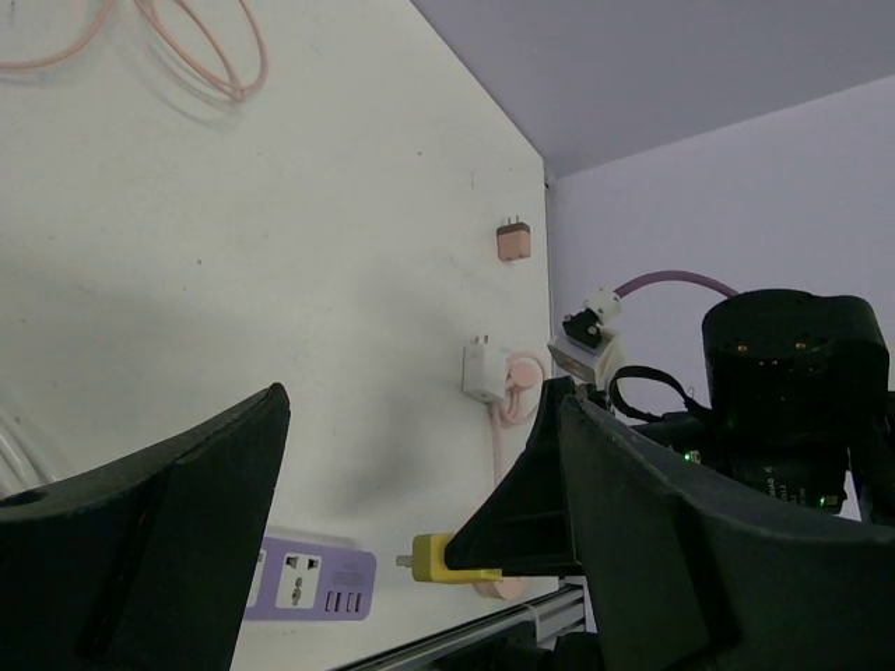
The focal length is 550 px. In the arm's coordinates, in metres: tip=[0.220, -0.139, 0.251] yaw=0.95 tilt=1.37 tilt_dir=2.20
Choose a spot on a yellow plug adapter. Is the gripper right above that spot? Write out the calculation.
Yellow plug adapter: at (427, 559)
Spot straight below the gripper: (30, 446)
Gap right in the image ≈ 0.162 m
Gap up in the image ≈ -0.054 m
Image right, in the arm's axes = (cos(yaw), sin(yaw)) = (cos(0.95), sin(0.95)) = (0.582, 0.813)
Image up, in the arm's axes = (-sin(yaw), cos(yaw)) = (-0.813, 0.582)
Move = gap right × image right + gap up × image up = 0.162 × (0.582, 0.813) + (-0.054) × (-0.813, 0.582) = (0.138, 0.100) m
New position = tip + move = (0.220, -0.139) + (0.138, 0.100) = (0.358, -0.039) m
Distance to move = √(0.138² + 0.100²) = 0.170 m
Lined up (within 0.02 m)? 0.170 ≥ 0.02, so no
